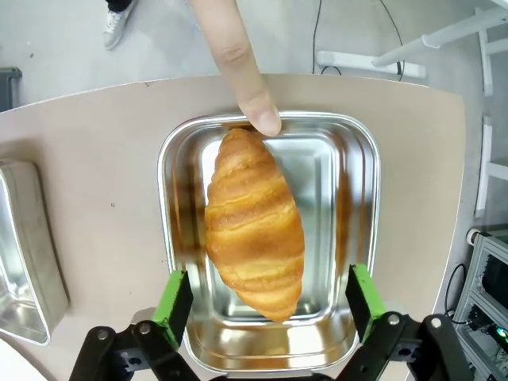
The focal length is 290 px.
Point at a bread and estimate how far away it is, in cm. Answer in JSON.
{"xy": [254, 222], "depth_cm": 17.3}
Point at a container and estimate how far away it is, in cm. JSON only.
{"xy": [362, 237], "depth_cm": 17.7}
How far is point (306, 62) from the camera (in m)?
0.997
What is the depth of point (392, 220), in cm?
21.8
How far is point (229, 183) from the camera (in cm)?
17.5
